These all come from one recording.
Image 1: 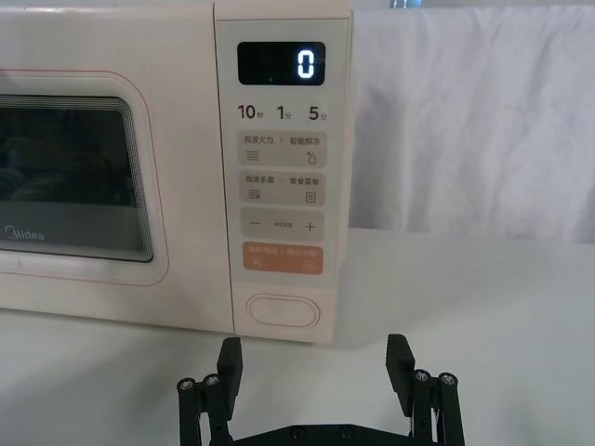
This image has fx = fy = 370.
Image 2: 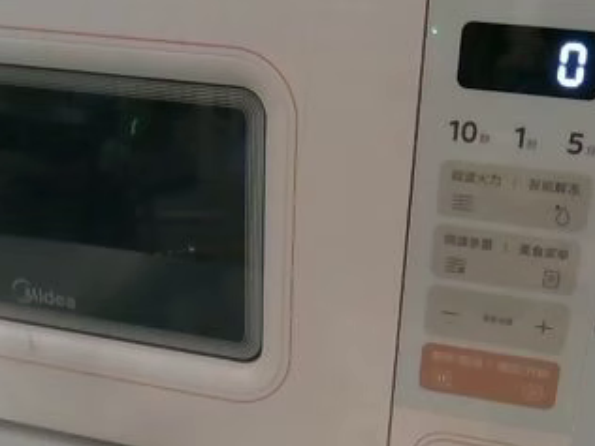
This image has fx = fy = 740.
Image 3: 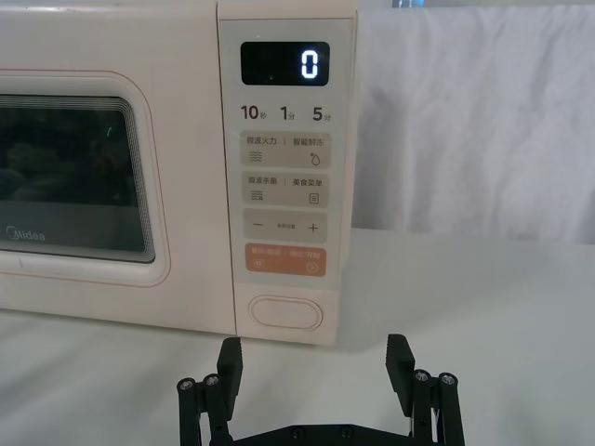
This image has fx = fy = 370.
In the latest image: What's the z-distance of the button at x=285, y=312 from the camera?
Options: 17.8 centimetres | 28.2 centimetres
28.2 centimetres
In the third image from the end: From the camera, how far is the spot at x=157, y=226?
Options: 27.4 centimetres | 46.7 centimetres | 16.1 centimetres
27.4 centimetres
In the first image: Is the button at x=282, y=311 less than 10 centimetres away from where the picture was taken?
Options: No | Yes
No
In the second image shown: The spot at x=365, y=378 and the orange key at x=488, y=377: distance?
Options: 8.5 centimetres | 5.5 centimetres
5.5 centimetres
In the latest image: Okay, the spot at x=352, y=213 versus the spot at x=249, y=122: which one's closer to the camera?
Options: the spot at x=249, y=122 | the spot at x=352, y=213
the spot at x=249, y=122
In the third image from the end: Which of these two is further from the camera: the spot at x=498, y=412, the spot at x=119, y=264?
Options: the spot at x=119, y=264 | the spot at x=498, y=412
the spot at x=119, y=264
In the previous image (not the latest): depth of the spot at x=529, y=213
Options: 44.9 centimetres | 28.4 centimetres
28.4 centimetres
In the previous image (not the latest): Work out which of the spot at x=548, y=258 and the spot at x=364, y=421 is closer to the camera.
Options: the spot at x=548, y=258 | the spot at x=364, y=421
the spot at x=548, y=258
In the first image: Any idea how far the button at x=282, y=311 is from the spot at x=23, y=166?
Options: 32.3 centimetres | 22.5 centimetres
22.5 centimetres
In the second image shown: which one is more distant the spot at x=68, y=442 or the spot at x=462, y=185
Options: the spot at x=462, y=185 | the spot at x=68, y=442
the spot at x=68, y=442
